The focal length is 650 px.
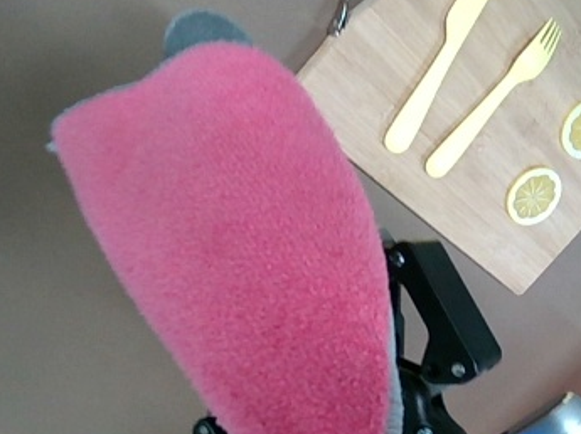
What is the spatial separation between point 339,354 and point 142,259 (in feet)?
0.153

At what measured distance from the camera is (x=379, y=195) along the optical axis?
53.3cm

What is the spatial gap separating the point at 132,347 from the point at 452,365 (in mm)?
344

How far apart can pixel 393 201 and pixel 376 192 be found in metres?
0.018

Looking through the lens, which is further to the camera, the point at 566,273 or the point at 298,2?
the point at 566,273

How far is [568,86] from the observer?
1.746 feet

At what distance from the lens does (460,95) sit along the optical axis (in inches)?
19.83

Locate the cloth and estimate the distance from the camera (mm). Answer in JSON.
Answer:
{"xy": [255, 313], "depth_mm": 134}

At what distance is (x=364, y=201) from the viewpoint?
144mm

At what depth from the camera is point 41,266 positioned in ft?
1.604

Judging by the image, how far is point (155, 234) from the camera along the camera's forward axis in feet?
0.473

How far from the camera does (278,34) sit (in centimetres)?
45.8

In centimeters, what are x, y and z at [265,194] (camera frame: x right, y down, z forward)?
(-0.5, -0.5, 14.1)

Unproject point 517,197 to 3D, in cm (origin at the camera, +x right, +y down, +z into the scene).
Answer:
(20.5, -1.8, 56.9)

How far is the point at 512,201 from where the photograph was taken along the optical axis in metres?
0.570

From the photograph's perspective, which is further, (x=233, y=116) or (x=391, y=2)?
(x=391, y=2)

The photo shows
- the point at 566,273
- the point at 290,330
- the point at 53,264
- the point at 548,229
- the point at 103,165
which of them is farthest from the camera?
the point at 566,273

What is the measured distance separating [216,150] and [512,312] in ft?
1.870
